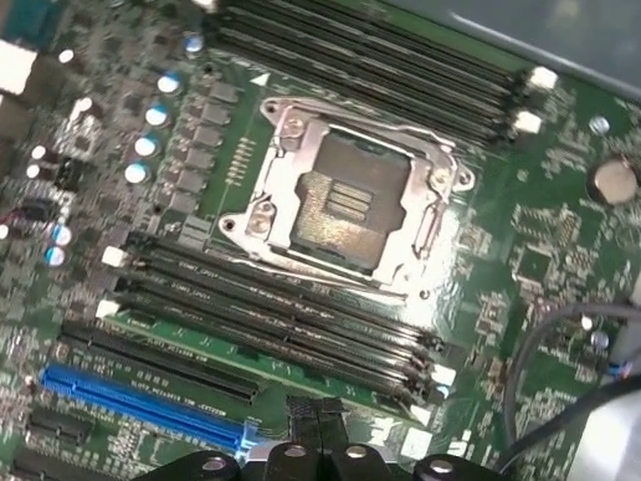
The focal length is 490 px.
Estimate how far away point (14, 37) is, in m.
0.207
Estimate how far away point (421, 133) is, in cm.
22.2
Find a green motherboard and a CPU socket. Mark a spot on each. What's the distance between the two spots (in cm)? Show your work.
Green motherboard: at (538, 228), depth ≈ 23.0 cm
CPU socket: at (354, 189), depth ≈ 22.3 cm
Gap across the image ≈ 9.0 cm
Depth gap = 23.0 - 22.3 = 0.7 cm
Straight-line distance = √(gap across the image² + depth gap²) = √(9.0² + 0.7²) = 9.0 cm
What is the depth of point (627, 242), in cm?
23.3
